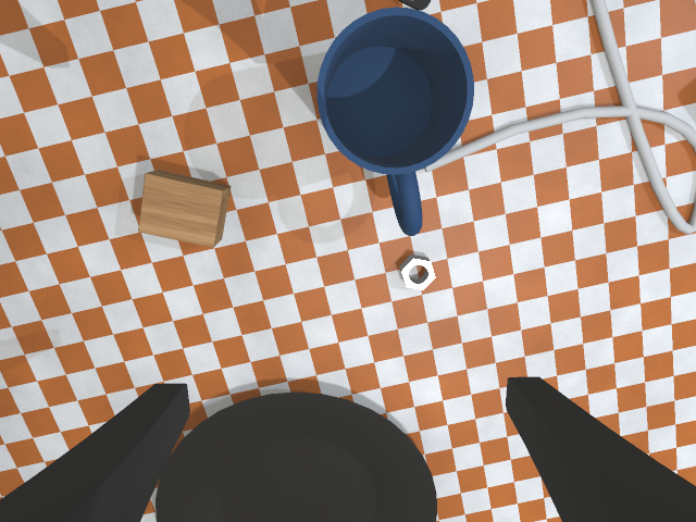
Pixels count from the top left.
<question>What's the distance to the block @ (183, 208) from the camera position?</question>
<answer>approx. 26.5 centimeters</answer>
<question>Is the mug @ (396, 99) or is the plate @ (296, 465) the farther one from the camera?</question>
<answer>the plate</answer>
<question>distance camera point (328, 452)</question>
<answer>approx. 33.5 centimeters</answer>
